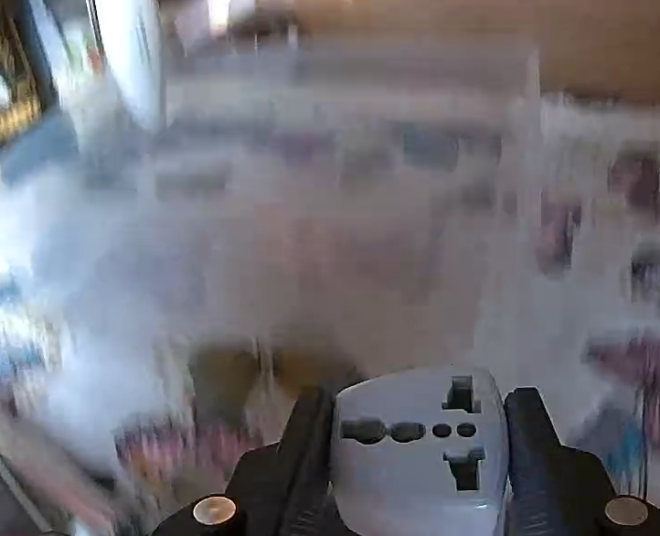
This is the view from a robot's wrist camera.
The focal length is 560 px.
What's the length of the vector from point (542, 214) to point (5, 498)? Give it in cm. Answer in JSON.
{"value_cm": 27.3}
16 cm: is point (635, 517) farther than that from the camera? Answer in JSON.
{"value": false}
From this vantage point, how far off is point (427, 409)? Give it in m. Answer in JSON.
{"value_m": 0.106}
